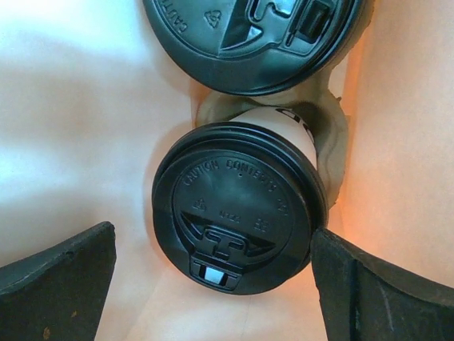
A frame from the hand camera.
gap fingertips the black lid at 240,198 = 19 mm
